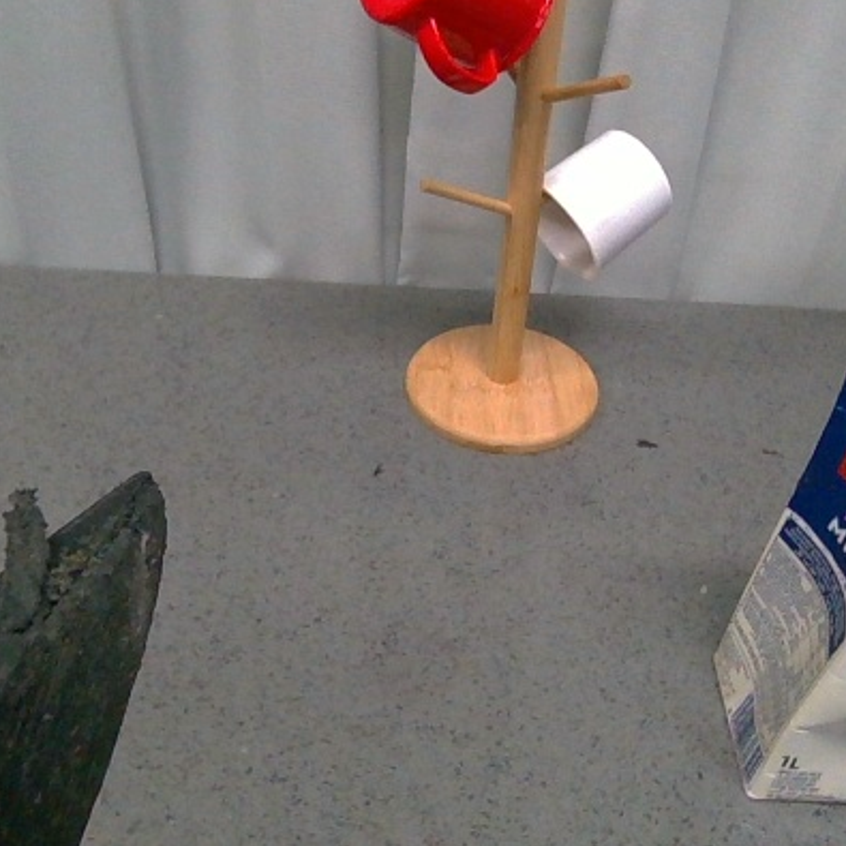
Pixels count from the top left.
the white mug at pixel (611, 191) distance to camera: 49.6 centimetres
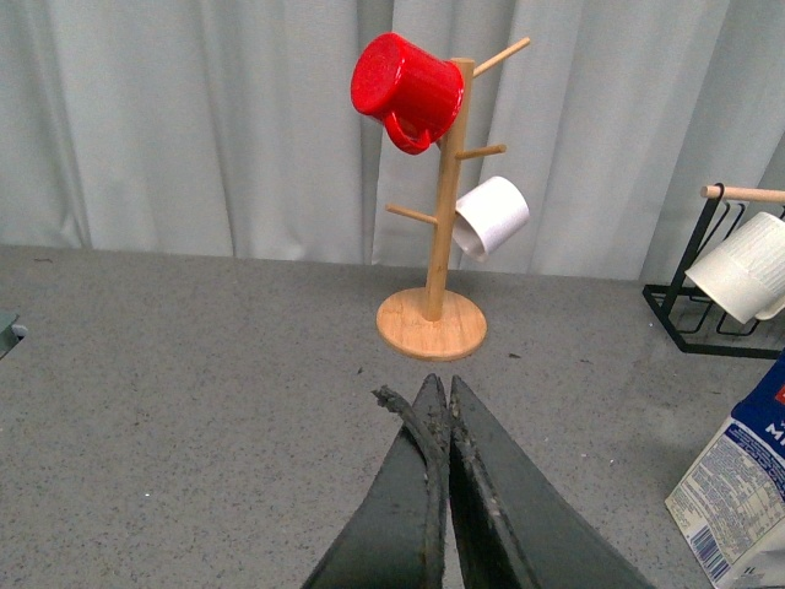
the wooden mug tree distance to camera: 56.2 centimetres
